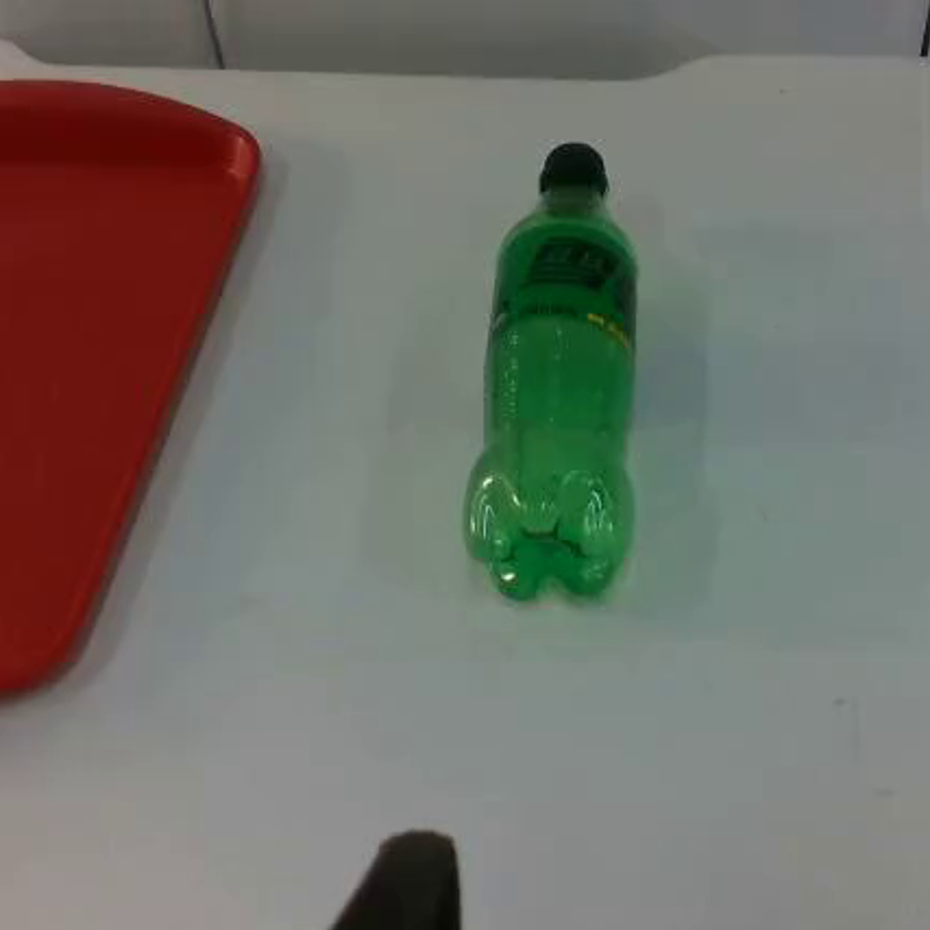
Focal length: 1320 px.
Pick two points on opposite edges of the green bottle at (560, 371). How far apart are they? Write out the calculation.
Physical span: about 5.6 cm
Endpoints: (486, 370), (632, 372)
Span in pixels = sqrt((632 - 486)^2 + (372 - 370)^2) = 146 px
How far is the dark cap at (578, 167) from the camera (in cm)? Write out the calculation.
Physical span: about 2.6 cm
Endpoints: (546, 165), (604, 169)
Span in pixels = sqrt((604 - 546)^2 + (169 - 165)^2) = 58 px
Distance from the camera = focal length * physical span / span in pixels = 1320 * 2.6 / 58 = 59.2 cm
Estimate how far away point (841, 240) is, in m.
0.617
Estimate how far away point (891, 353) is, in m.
0.564
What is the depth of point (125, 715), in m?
0.468
